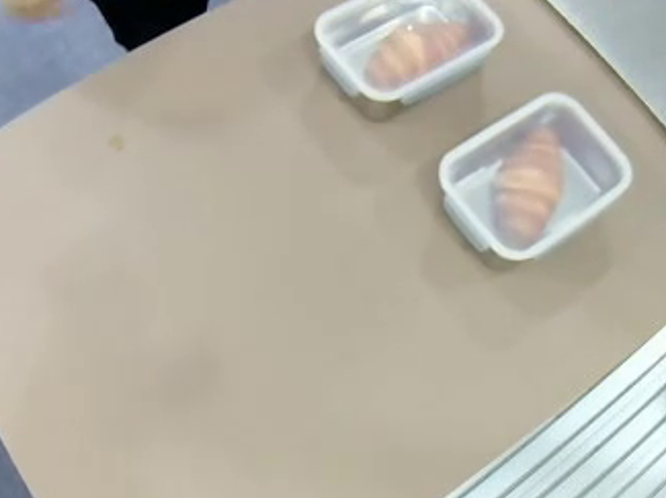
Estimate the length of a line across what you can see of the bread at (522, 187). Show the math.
Actual size ≈ 7.1 cm
Endpoints: (494, 187), (562, 187)
Apparent size = 562 − 494 = 68 px
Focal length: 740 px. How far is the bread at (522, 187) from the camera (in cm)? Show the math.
Depth = focal length × actual size / apparent size = 740 × 7.1 / 68 = 77.3 cm
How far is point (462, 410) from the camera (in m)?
0.708
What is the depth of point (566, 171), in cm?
79.2
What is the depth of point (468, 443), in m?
0.698
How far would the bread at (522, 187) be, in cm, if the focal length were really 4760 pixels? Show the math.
Depth = focal length × actual size / apparent size = 4760 × 7.1 / 68 = 497.0 cm
